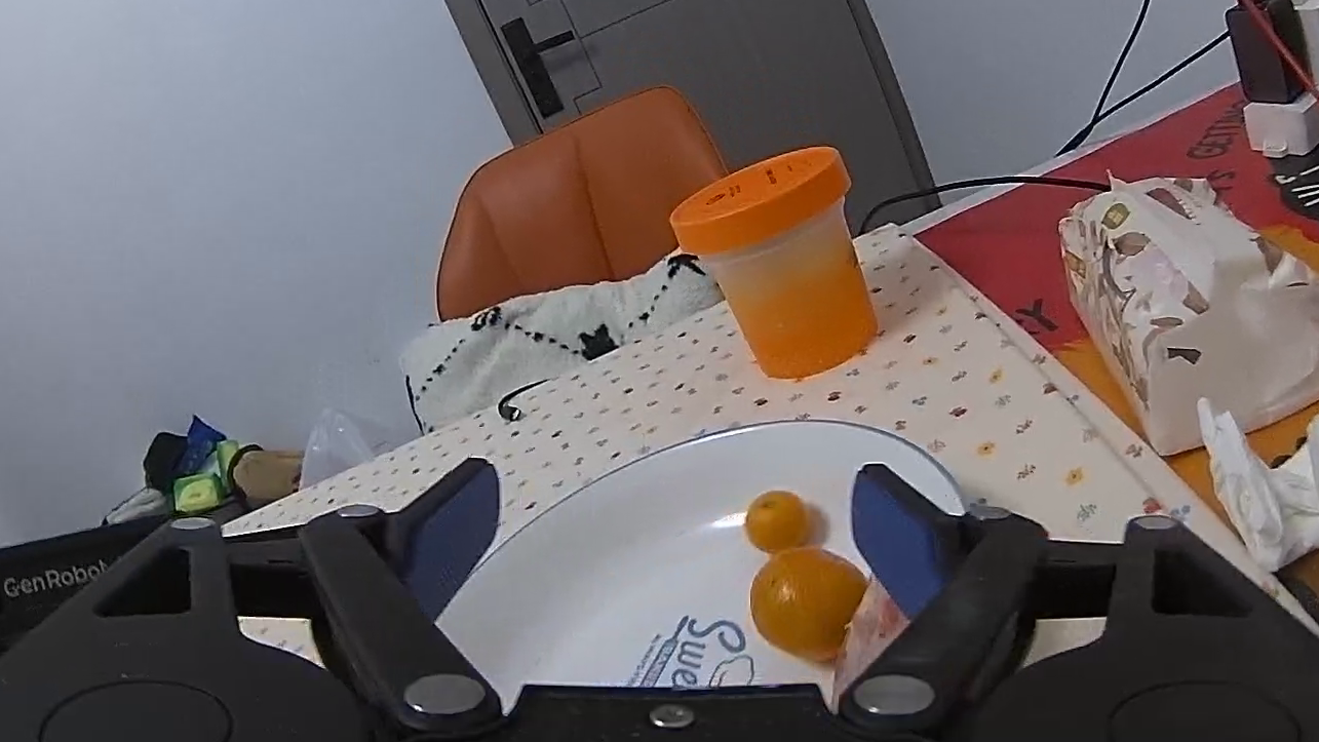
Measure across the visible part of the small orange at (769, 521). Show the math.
True span ≈ 2.5 cm
Edge pixels: (744, 521), (812, 521)
Span in pixels = 812 - 744 = 68 px
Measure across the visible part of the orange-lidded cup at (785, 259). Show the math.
True span ≈ 12.1 cm
Edge pixels: (746, 169), (832, 367)
Span in pixels = √((832 - 746)² + (367 - 169)²) = 216 px
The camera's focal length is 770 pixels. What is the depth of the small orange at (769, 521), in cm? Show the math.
Distance from the camera = focal length × true span / span in pixels = 770 × 2.5 / 68 = 28.3 cm
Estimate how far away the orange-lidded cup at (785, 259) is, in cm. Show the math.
Distance from the camera = focal length × true span / span in pixels = 770 × 12.1 / 216 = 43.1 cm
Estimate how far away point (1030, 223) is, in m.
0.47
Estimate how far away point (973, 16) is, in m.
1.21
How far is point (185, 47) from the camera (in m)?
1.55
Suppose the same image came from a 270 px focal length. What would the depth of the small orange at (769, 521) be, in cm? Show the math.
Distance from the camera = focal length × true span / span in pixels = 270 × 2.5 / 68 = 9.9 cm
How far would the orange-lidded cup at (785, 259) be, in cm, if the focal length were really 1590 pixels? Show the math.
Distance from the camera = focal length × true span / span in pixels = 1590 × 12.1 / 216 = 89.1 cm
